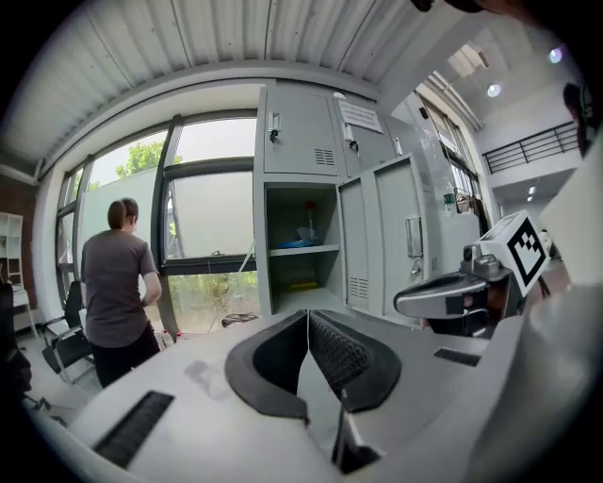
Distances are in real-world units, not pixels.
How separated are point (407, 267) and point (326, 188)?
35.2 cm

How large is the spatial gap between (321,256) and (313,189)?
1.100 ft

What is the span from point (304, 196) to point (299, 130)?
0.864 feet

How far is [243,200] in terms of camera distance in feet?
3.776

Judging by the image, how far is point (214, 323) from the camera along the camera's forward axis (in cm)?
101.5

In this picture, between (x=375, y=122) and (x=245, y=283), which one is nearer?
(x=375, y=122)

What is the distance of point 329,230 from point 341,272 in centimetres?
18.5

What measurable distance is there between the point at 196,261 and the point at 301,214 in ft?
2.859

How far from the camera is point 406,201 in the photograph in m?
0.295

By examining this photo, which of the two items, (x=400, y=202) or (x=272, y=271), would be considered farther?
(x=272, y=271)

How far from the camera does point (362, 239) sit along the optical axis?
0.409 meters

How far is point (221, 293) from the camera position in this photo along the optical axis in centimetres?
105.0

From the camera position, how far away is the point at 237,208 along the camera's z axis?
114.3 cm

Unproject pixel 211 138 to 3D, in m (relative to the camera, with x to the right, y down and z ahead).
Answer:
(-0.900, -1.003, 1.063)

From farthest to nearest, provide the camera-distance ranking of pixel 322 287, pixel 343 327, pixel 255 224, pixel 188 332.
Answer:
pixel 188 332 → pixel 322 287 → pixel 255 224 → pixel 343 327

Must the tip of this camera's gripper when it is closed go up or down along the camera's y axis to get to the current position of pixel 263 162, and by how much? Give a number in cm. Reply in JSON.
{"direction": "up", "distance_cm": 30.3}

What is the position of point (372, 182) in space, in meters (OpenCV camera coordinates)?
(0.188, -0.161, 0.353)

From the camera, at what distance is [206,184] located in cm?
107.1

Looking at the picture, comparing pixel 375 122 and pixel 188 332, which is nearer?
pixel 375 122

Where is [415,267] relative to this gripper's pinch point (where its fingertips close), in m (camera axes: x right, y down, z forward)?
(0.247, 0.007, 0.167)

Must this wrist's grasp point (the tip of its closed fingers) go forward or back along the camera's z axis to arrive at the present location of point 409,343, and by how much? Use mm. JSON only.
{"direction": "back", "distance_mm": 65}

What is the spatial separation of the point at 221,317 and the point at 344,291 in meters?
1.132

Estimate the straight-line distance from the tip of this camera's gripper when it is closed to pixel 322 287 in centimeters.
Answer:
61.9

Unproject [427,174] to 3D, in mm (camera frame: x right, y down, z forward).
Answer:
(687, -374, 603)

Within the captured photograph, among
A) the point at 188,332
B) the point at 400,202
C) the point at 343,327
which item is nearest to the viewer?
the point at 343,327

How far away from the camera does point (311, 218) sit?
759 millimetres

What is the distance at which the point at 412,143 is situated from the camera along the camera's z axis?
0.591m
